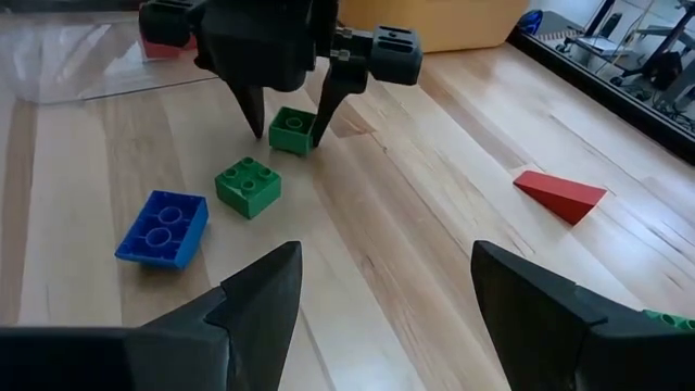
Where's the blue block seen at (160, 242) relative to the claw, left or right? left
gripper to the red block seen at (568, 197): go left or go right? right
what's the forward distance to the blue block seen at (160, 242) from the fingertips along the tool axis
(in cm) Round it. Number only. 8
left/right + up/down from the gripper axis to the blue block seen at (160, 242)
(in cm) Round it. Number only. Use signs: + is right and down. [-12, 4]
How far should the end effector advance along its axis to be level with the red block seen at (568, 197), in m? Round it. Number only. 0.17
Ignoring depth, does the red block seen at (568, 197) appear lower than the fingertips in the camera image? no
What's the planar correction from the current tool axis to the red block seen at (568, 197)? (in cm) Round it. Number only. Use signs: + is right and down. [16, 4]
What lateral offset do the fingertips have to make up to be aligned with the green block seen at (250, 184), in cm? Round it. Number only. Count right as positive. -8
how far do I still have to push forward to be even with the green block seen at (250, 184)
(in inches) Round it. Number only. 5
